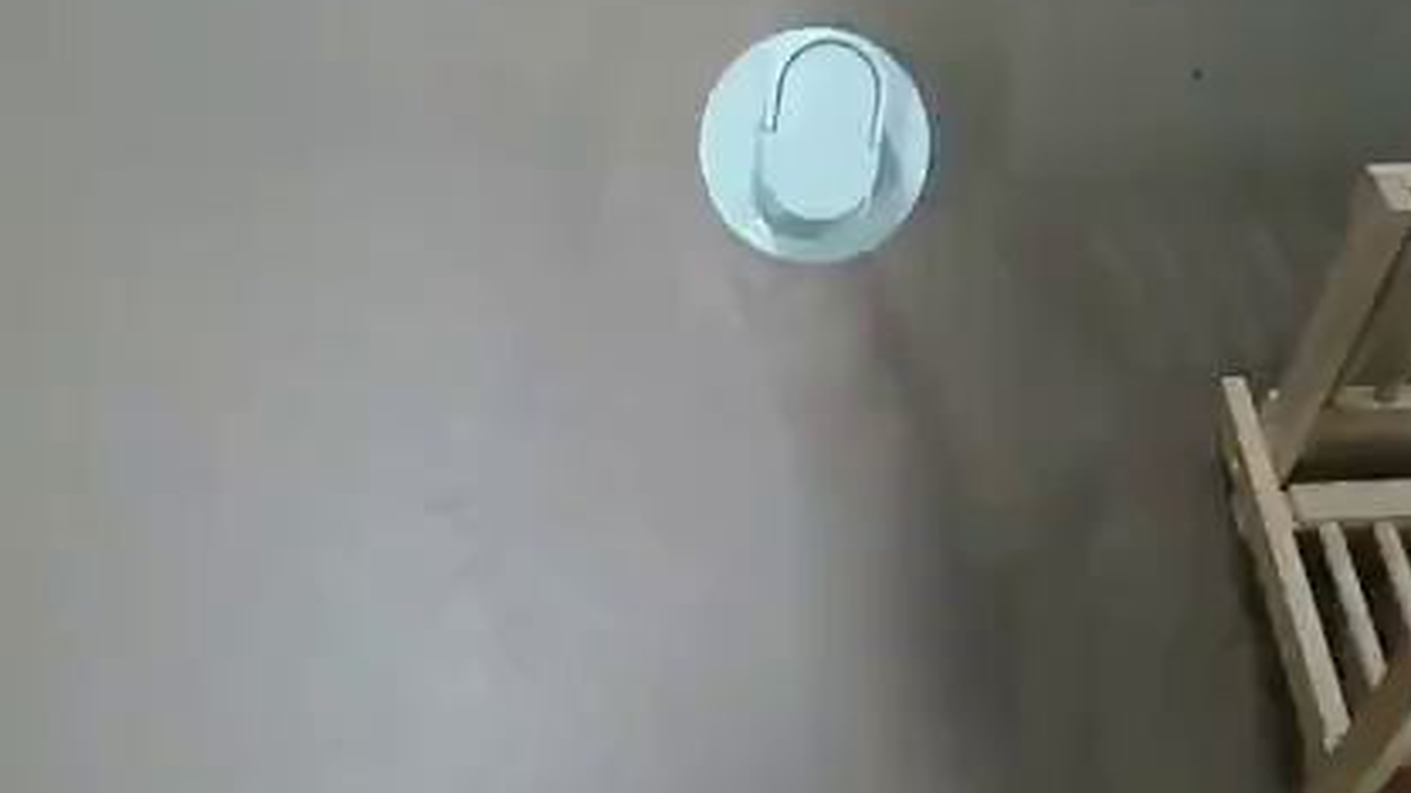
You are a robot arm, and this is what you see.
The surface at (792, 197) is 0.254m above the table.
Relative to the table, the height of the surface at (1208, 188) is 0.000m.
